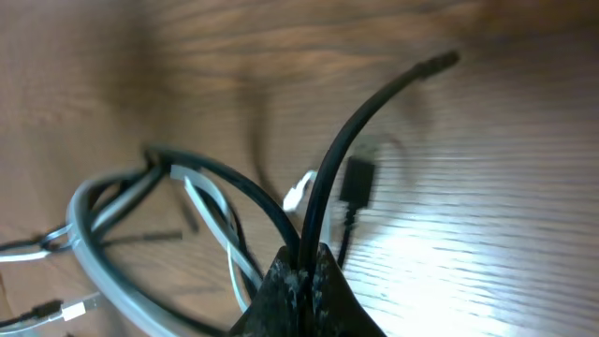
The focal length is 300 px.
The image puts pixel (67, 14) at a depth of 34 centimetres.
The depth of pixel (44, 272) is 56 centimetres.
Pixel (209, 251) is at a depth of 29 centimetres.
